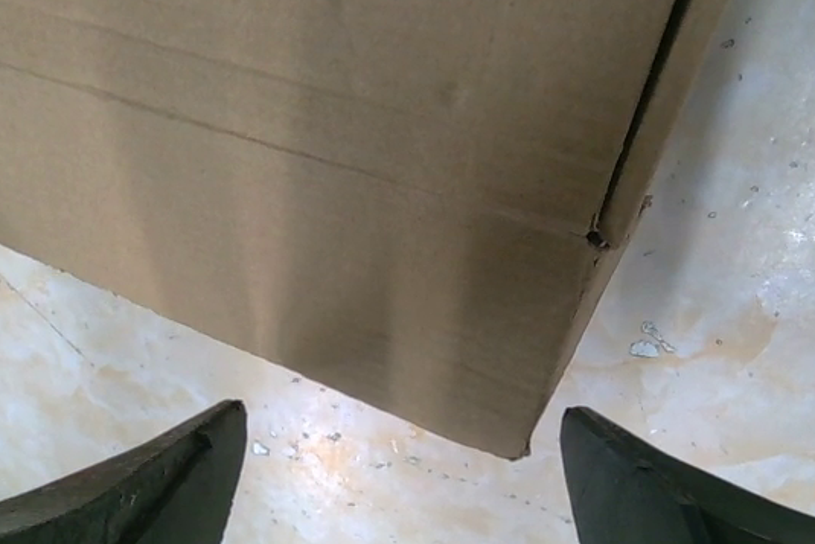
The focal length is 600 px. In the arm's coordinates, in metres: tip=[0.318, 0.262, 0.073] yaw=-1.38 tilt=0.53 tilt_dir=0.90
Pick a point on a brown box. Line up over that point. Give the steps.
Brown box: at (372, 174)
Where the gripper would land: (461, 323)
Gap right in the image ≈ -0.002 m
Gap up in the image ≈ 0.062 m
Image right, in the arm's axes = (cos(yaw), sin(yaw)) = (cos(-1.38), sin(-1.38)) = (0.190, -0.982)
Image up, in the arm's axes = (-sin(yaw), cos(yaw)) = (0.982, 0.190)
Move = gap right * image right + gap up * image up = -0.002 * (0.190, -0.982) + 0.062 * (0.982, 0.190) = (0.061, 0.014) m
Goal = tip + move = (0.318, 0.262) + (0.061, 0.014) = (0.379, 0.276) m
Length of the move = sqrt(0.061^2 + 0.014^2) = 0.063 m
Lined up before moving (within 0.02 m)? 0.063 >= 0.02, so no
